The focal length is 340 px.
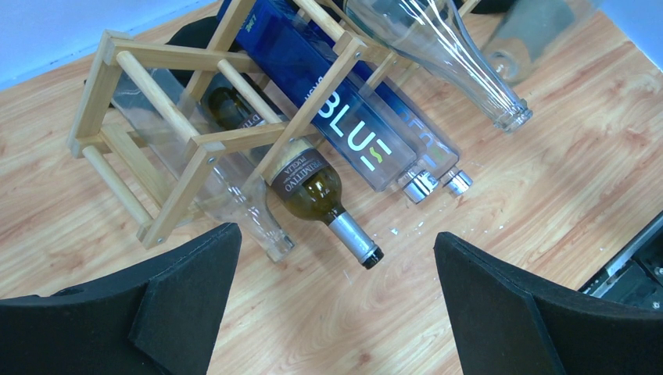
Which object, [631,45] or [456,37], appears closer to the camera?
[456,37]

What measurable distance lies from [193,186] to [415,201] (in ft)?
0.694

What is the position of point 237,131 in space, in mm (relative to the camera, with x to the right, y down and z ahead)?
(-82, -48, 275)

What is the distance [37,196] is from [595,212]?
0.816 metres

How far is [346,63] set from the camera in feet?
0.947

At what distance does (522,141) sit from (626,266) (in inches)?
9.66

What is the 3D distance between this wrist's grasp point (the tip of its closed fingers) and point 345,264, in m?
0.327

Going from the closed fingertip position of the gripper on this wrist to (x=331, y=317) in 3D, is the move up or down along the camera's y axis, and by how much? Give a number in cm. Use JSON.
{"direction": "down", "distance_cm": 14.8}

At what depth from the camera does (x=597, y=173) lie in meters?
0.555

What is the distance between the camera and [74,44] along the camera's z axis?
50.3cm

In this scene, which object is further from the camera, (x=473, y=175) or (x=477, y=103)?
(x=473, y=175)

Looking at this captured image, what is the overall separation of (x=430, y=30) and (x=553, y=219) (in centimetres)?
39.0

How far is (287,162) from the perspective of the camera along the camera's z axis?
374mm

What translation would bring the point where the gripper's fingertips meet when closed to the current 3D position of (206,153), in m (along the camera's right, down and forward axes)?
(-0.092, -0.045, 0.089)

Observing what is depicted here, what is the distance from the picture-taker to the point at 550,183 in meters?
0.539

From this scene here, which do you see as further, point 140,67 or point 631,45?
point 631,45

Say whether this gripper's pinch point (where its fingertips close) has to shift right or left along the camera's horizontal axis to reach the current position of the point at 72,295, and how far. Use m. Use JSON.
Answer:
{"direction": "left", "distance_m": 0.053}

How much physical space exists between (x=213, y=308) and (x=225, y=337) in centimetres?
34.9

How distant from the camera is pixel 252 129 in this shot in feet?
0.954

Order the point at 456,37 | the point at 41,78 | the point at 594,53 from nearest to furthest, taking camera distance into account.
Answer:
the point at 456,37 < the point at 41,78 < the point at 594,53

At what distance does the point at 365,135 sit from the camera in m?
0.338

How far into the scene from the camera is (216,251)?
121 mm

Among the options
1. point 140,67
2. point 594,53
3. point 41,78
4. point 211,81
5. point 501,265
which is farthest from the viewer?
point 594,53

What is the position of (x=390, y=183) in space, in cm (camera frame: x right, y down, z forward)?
(5.4, -0.8, 34.4)

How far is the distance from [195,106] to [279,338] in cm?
30.0

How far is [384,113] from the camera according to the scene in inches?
13.56

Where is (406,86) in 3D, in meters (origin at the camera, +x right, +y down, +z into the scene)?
(0.114, -0.173, 0.558)
